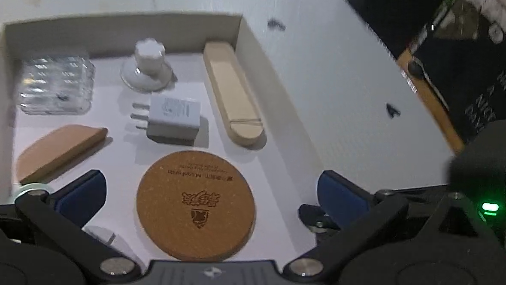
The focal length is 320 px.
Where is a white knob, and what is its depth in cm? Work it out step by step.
Location: (149, 53)
Endpoints: (147, 74), (151, 38)
Apparent size = sqrt((151 - 147)**2 + (74 - 38)**2) = 36 px
Real size ~ 3.7 cm
Depth = focal length * real size / apparent size = 320 * 3.7 / 36 = 32.9 cm
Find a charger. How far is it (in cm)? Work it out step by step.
Location: (175, 119)
Endpoints: (163, 137), (168, 96)
Apparent size = sqrt((168 - 163)**2 + (137 - 96)**2) = 41 px
Real size ~ 3.7 cm
Depth = focal length * real size / apparent size = 320 * 3.7 / 41 = 28.9 cm
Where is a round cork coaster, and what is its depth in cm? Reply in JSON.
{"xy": [194, 202], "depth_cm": 24.9}
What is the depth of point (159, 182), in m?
0.26
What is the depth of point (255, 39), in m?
0.34
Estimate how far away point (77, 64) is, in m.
0.31
